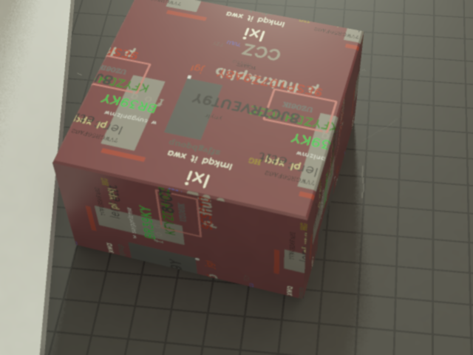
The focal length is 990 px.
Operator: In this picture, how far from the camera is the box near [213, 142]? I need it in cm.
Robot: 36.0 centimeters
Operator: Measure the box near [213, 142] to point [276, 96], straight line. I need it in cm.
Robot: 3.2 centimeters
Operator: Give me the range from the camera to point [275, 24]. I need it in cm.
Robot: 39.6 centimeters
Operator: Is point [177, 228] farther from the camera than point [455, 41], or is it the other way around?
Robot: point [455, 41]
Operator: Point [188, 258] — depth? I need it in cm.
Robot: 38.4 centimeters
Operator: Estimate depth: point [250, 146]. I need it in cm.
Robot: 35.9 centimeters
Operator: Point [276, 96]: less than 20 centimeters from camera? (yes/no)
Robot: no
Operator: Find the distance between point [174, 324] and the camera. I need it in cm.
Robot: 38.0 centimeters
